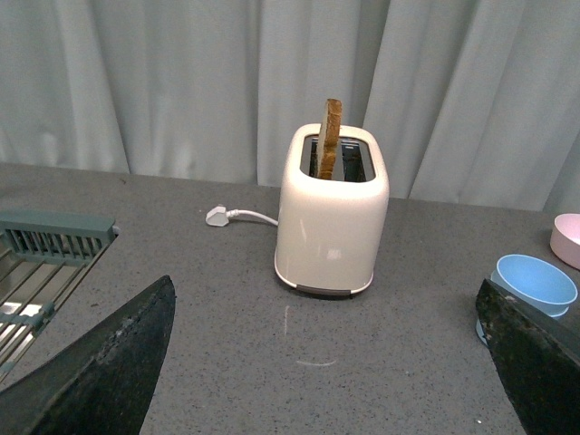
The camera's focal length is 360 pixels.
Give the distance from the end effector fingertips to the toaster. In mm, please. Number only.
309
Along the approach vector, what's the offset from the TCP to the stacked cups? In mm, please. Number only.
255
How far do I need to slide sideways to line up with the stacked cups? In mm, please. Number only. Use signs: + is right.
+285
